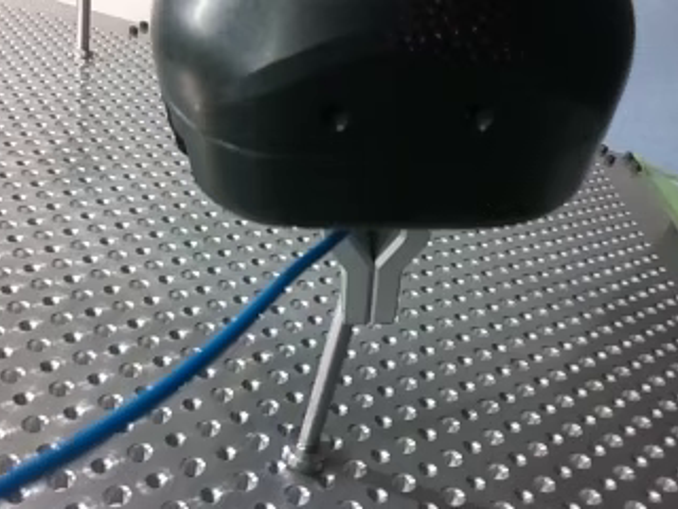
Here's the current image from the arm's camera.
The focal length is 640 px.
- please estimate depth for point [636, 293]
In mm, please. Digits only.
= 448
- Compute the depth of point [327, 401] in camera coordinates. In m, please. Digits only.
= 0.234
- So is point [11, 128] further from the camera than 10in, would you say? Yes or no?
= yes
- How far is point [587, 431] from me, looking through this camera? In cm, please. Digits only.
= 30.6
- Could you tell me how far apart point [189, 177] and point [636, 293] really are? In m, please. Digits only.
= 0.316
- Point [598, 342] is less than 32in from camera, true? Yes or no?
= yes
